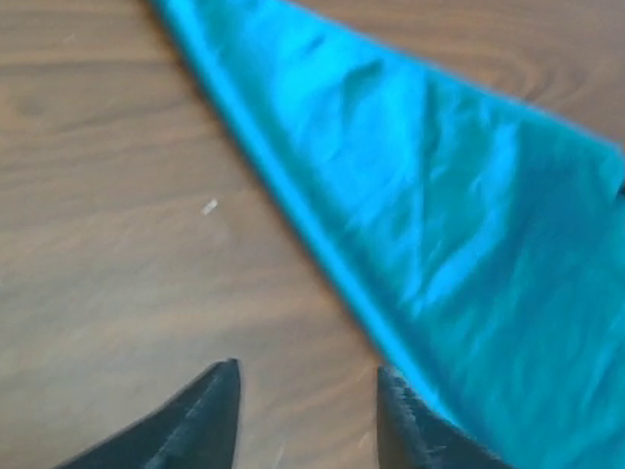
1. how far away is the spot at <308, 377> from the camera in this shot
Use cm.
32.6 cm
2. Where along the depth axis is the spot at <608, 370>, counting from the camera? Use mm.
460 mm
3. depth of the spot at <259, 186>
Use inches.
13.4 in
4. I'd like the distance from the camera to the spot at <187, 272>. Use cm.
30.7 cm
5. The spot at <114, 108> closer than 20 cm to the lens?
no
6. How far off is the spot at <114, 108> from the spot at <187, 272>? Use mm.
90 mm
